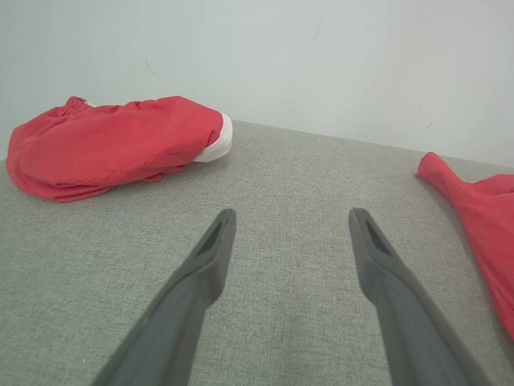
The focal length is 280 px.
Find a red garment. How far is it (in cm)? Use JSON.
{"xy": [114, 145], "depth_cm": 23.6}
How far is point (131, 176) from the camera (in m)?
0.23
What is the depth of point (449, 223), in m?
0.27
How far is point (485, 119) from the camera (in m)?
0.57
